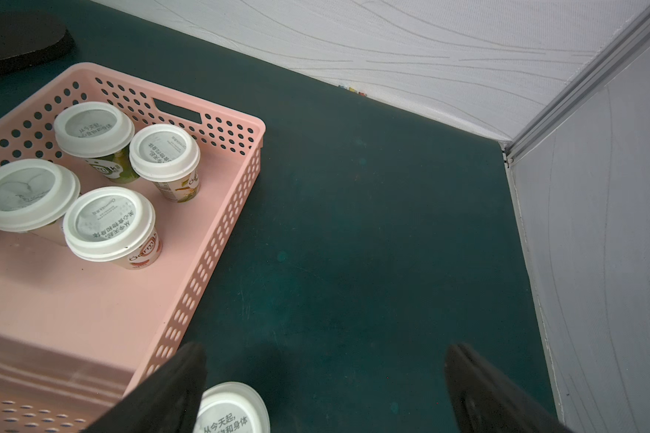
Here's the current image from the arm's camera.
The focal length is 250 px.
Would turning the camera left reduce the error in centring the white-lidded yogurt cup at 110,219? Answer: Yes
If the camera turned toward the pink basket at 70,327 and badly overshot, from which edge of the view would the pink basket at 70,327 leave, right or left? Answer: Right
If the camera were level and pointing due south, would the white-lidded yogurt cup be toward the west or east? Answer: East
Which side of centre, right or left, is the only one the pink basket at 70,327 is present in? Answer: Left
